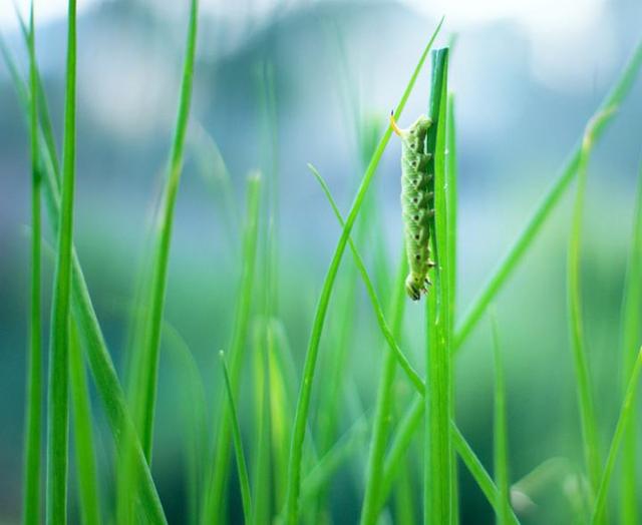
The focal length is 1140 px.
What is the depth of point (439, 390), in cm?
27.3
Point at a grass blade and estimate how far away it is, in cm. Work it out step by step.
Position in the image: (325, 303)
Opposite edges: (285, 519), (441, 22)
Apparent size = sqrt((441 - 285)^2 + (519 - 22)^2) = 521 px
True size: about 13.0 cm
Depth = focal length * true size / apparent size = 1140 * 13.0 / 521 = 28.4 cm
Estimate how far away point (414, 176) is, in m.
0.280
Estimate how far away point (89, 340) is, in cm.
26.7
